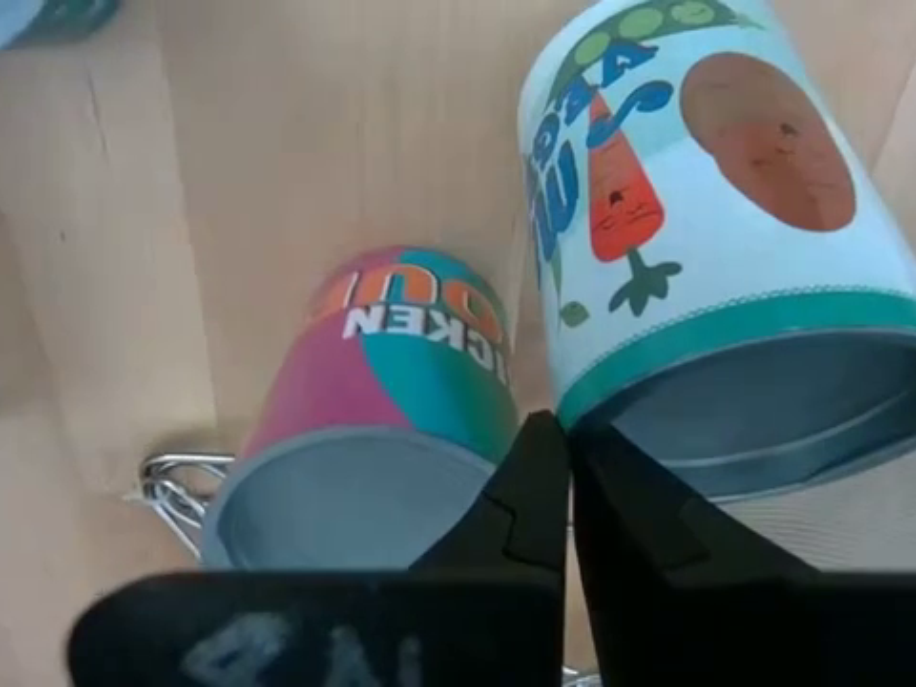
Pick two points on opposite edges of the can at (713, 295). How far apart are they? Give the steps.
Real size: about 10.3 cm
Endpoints: (558, 34), (824, 480)
Size in the image = sqrt((824 - 558)^2 + (480 - 34)^2) = 519 px
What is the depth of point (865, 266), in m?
0.084
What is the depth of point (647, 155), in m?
0.097
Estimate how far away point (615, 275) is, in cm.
9.2
